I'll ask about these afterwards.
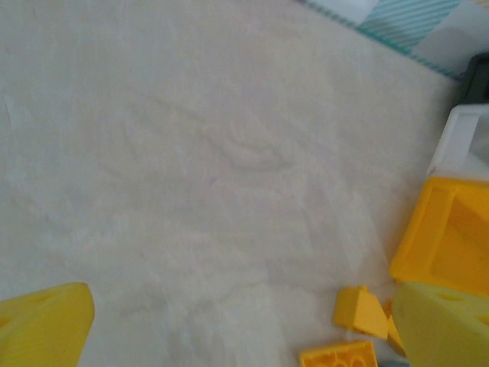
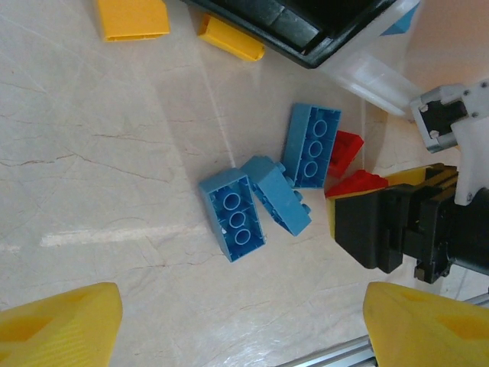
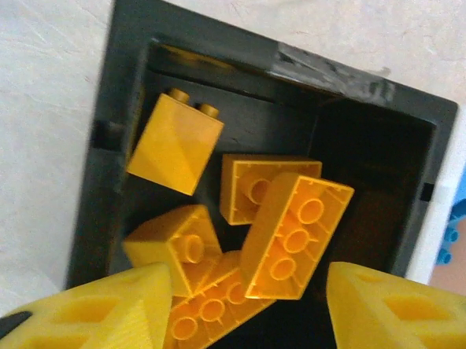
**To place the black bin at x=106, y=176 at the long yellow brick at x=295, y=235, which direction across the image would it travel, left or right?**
right

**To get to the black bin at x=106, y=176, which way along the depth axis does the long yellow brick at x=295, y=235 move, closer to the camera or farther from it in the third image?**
closer

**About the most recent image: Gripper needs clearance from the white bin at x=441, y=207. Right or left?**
left

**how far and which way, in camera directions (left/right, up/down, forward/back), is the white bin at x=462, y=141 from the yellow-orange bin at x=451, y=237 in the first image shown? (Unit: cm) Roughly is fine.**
right by 1 centimetre, up by 11 centimetres, forward by 0 centimetres

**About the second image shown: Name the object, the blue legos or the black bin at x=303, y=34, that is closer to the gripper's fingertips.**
the blue legos

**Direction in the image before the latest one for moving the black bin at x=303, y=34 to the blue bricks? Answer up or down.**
down

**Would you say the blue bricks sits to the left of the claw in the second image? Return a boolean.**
false

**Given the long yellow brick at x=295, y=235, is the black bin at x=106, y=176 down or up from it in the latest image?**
up

